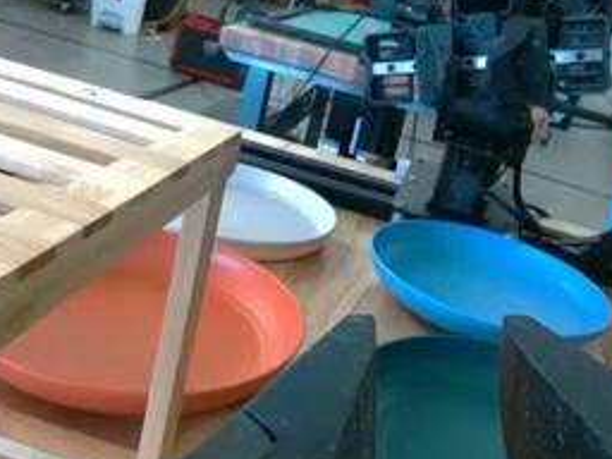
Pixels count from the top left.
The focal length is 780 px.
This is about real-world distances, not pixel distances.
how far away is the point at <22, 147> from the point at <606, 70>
about 46.3 centimeters

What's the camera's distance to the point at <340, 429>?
about 7.1 centimeters

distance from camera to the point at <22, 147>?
about 22.5 centimeters

